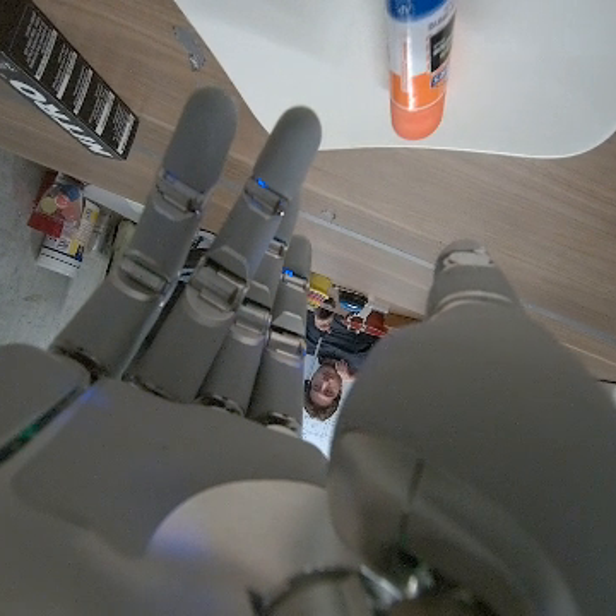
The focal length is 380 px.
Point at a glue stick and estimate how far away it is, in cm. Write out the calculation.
Pixel: (413, 105)
Edge pixels: (390, 70), (447, 70)
Span in the image = 447 - 390 = 57 px
True span ≈ 2.4 cm
Distance = focal length * true span / span in the image = 380 * 2.4 / 57 = 16.0 cm
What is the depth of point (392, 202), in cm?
36.4
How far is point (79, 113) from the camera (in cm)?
31.8
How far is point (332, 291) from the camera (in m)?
1.152
